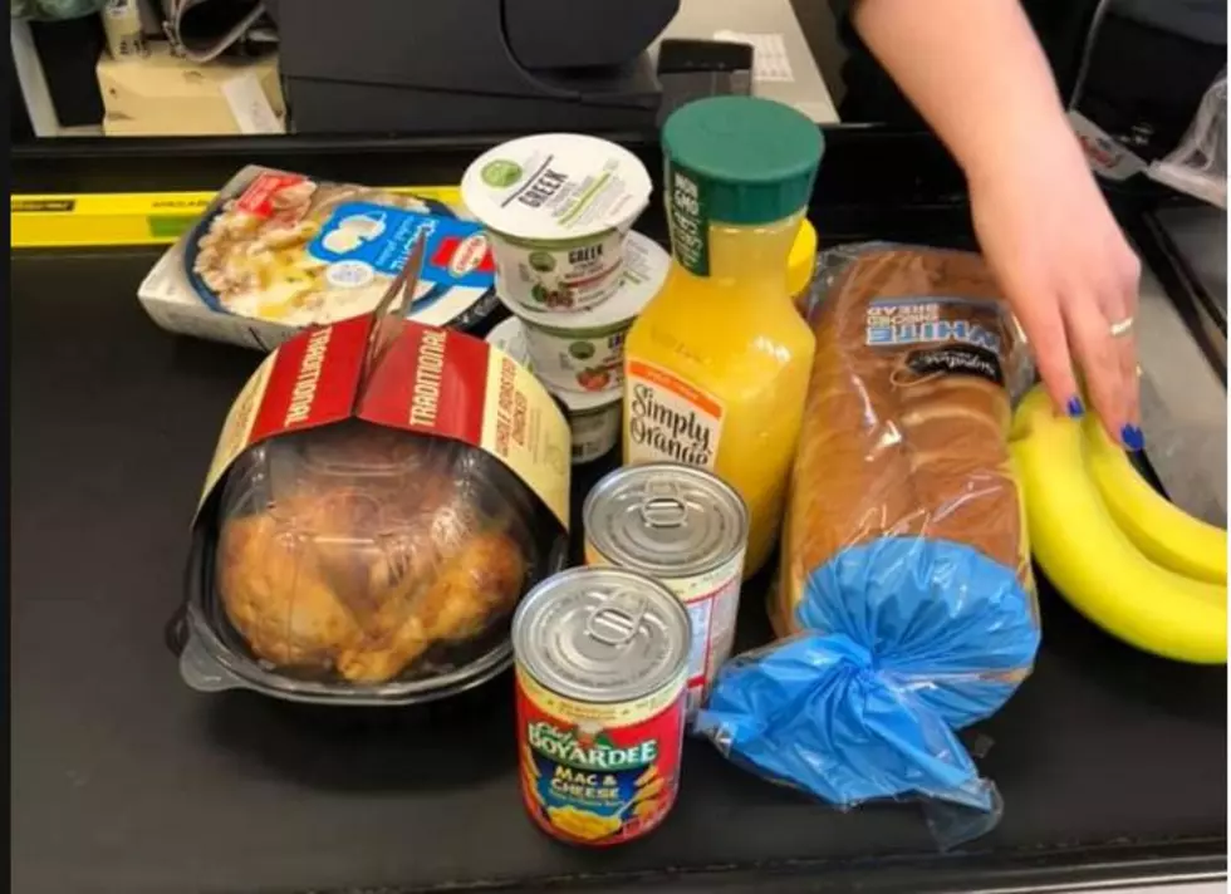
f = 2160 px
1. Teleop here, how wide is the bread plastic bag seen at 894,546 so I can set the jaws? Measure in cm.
12.2 centimetres
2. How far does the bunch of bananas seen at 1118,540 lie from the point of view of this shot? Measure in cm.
111.7 centimetres
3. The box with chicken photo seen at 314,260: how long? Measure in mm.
205 millimetres
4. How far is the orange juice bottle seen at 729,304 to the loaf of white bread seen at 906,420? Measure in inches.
5.2 inches
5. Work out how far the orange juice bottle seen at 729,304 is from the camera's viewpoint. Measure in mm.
1051 millimetres
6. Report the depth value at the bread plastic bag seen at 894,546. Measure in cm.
103.6 centimetres
